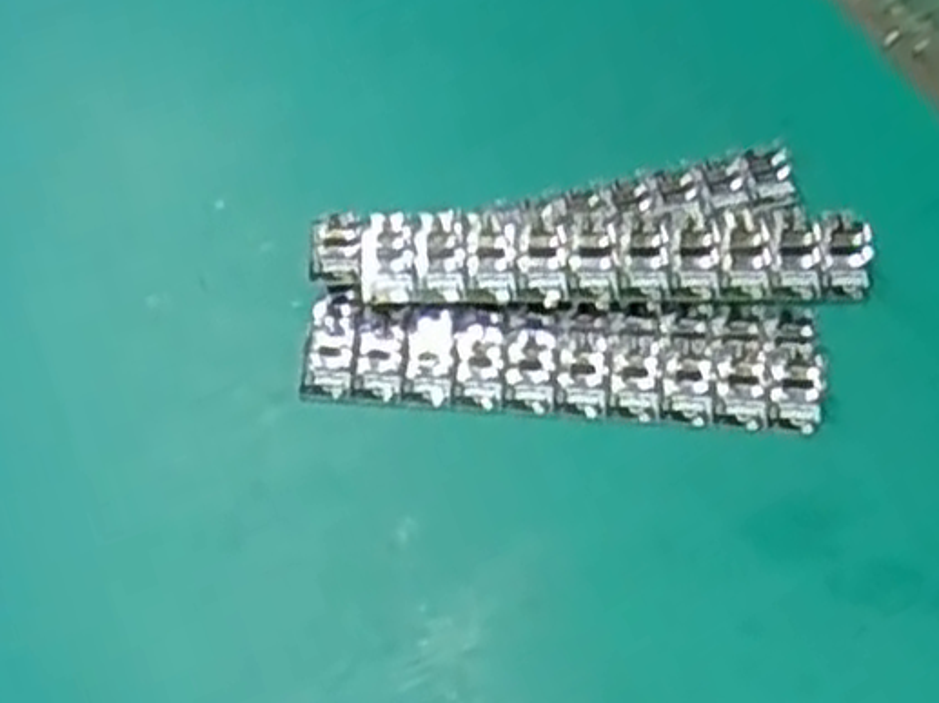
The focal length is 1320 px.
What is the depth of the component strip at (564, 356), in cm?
28.1
